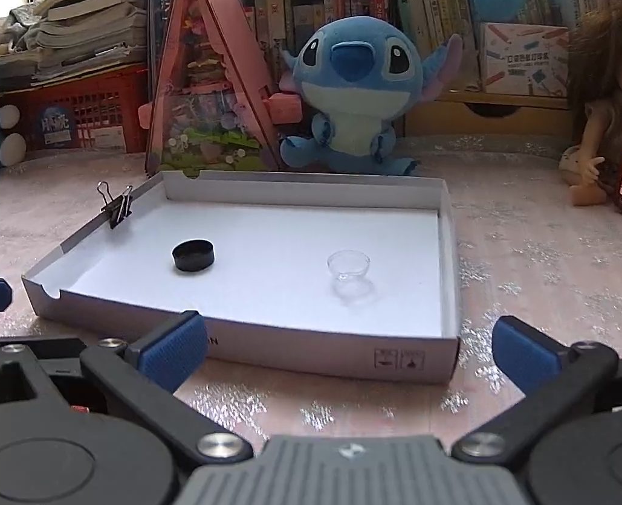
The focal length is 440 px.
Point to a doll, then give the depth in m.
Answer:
(610,113), 0.415 m

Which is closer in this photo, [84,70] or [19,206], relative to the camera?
[19,206]

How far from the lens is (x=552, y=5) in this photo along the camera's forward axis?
19.63 inches

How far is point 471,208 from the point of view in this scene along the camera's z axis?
42.5cm

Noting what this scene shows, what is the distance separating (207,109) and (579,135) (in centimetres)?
47.2

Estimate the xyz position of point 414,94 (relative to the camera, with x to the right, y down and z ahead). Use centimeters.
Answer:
(11.4, -17.6, 47.1)

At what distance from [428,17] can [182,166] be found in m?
0.393

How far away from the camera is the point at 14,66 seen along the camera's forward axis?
1.925ft

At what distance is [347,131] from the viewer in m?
0.485

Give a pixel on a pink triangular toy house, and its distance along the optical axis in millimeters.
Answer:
(208,107), 520 millimeters

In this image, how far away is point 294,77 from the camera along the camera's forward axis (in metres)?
0.504

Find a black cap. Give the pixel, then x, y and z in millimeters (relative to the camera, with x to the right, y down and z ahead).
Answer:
[191,255], at (-95, 4, 352)

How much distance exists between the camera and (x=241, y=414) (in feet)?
0.748

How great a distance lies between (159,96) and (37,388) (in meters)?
0.505

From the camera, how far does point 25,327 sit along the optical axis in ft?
0.951

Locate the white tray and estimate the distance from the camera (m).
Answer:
[251, 343], 0.247 m

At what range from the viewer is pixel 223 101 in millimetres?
513

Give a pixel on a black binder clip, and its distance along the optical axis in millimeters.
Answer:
[116,204], 392 millimeters

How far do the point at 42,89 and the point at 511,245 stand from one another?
2.366 feet

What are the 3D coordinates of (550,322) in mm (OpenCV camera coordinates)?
(157, 50, 268)

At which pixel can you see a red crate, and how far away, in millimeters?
(81,119), 642 millimeters

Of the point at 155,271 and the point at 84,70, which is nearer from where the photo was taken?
the point at 155,271

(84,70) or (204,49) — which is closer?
(204,49)
